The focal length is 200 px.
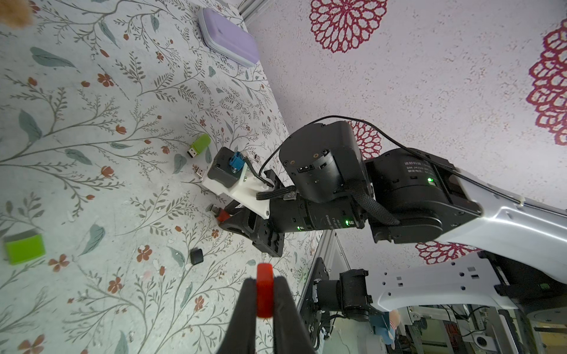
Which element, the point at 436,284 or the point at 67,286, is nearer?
the point at 67,286

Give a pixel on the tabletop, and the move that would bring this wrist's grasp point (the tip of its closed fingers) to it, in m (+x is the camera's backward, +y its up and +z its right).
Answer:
(92, 171), offset (-0.107, 0.054, -0.180)

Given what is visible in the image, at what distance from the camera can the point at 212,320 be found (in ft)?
0.876

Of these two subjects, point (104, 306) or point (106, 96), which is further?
point (106, 96)

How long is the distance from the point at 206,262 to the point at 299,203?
6.22 inches

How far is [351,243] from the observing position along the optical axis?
782 mm

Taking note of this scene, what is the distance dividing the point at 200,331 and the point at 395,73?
2.341 ft

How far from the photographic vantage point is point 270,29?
2.186ft

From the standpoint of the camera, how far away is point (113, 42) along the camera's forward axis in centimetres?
25.5

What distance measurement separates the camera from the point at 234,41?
0.458 metres

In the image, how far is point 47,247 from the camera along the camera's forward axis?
0.531 ft

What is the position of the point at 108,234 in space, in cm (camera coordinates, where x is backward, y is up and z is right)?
(-19.9, -5.6, -16.1)

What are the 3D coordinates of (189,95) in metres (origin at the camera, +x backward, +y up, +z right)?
(-0.345, 0.131, -0.139)

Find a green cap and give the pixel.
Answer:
(25, 252)

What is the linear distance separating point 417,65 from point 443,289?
0.516 m

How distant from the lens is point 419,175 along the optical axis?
0.193m

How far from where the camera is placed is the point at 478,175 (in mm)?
561

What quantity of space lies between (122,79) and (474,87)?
2.509 ft

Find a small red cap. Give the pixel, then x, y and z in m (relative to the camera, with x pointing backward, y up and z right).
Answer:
[265, 272], at (-0.090, -0.042, -0.002)

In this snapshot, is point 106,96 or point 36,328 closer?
point 36,328
